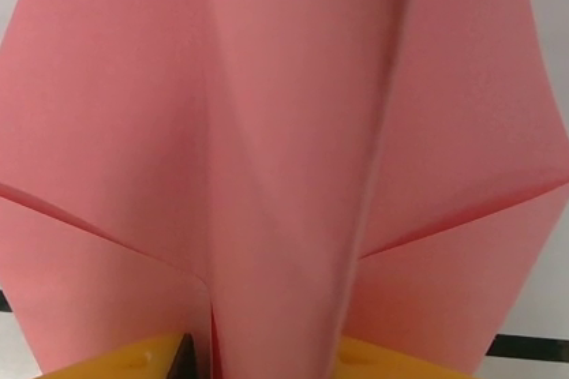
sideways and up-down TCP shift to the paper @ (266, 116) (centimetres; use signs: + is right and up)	(0.3, 4.2)
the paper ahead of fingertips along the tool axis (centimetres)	0.8
